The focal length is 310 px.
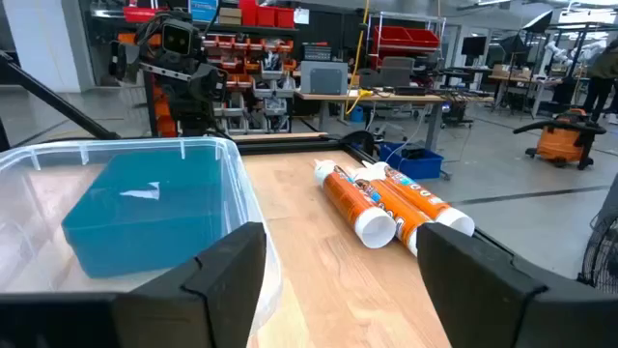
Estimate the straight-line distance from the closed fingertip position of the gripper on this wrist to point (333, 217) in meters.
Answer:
0.373

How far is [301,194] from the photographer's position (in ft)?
1.816

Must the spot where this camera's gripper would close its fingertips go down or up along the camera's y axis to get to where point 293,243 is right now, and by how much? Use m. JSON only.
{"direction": "down", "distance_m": 0.069}

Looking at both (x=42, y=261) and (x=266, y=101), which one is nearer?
(x=42, y=261)

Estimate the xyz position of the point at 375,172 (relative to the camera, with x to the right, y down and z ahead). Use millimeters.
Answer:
(115, -6, 546)

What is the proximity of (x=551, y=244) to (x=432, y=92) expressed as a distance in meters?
1.467

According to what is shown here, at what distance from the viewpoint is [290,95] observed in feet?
7.411

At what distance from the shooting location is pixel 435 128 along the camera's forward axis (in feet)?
9.568

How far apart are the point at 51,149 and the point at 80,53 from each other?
16.991ft

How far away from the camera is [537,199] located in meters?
2.448

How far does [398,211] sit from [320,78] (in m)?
1.970

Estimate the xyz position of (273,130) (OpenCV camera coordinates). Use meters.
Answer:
(-0.258, -0.330, 2.316)

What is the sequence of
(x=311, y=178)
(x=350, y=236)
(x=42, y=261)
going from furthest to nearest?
(x=311, y=178), (x=350, y=236), (x=42, y=261)

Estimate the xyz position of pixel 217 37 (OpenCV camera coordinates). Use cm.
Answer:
(-60.9, -92.6, 209.1)

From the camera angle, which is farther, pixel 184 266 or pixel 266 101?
pixel 266 101

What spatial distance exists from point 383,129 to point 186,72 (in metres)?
3.468

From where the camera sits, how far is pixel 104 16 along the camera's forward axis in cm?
437.3

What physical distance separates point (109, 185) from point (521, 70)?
536.8 centimetres

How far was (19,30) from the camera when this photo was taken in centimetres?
367.9

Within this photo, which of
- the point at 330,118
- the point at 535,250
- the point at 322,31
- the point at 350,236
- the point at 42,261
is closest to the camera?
the point at 42,261

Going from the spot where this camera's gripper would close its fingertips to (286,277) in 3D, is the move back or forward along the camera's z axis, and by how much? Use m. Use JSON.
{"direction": "forward", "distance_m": 0.239}

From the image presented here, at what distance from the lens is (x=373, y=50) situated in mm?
4065

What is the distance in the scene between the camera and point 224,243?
84 mm

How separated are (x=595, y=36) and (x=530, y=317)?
5612 millimetres

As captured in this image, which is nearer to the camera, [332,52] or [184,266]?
[184,266]

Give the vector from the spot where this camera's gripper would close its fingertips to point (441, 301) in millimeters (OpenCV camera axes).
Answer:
(27, 16, -22)

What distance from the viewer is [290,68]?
2.224 metres
